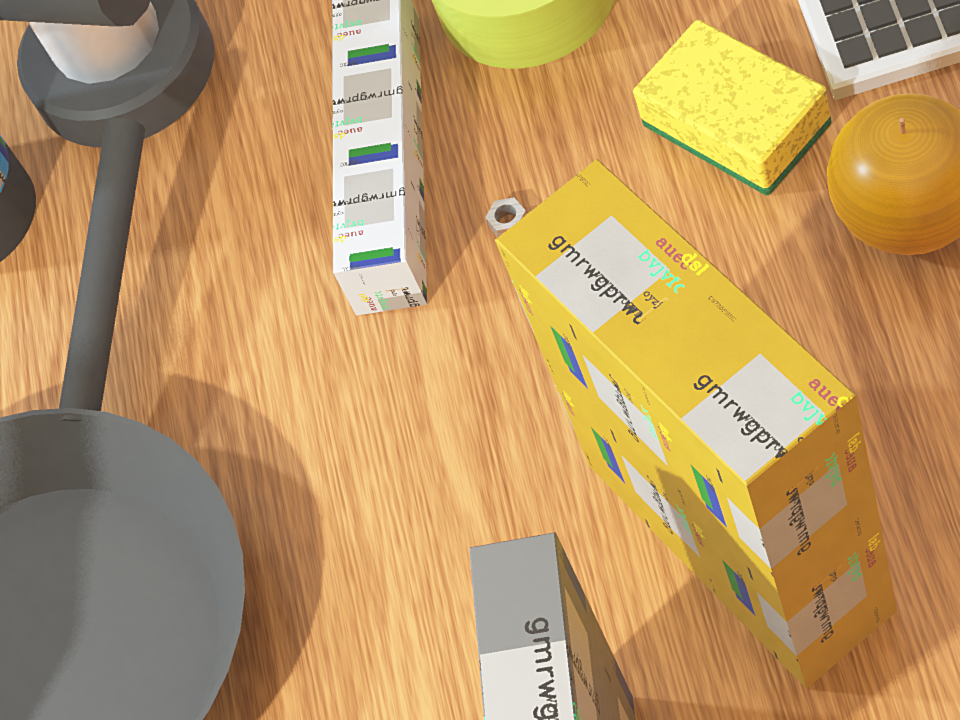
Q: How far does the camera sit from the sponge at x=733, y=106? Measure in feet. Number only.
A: 4.0
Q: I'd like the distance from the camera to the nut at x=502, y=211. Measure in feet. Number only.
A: 4.2
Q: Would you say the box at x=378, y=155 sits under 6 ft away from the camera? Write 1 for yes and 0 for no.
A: 1
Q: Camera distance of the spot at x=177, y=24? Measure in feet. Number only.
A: 4.4
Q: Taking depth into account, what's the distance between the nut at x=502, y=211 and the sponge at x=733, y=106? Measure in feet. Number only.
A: 0.5
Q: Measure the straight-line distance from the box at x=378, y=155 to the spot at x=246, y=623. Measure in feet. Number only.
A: 0.9
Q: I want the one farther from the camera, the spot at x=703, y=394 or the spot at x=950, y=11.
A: spot at x=950, y=11
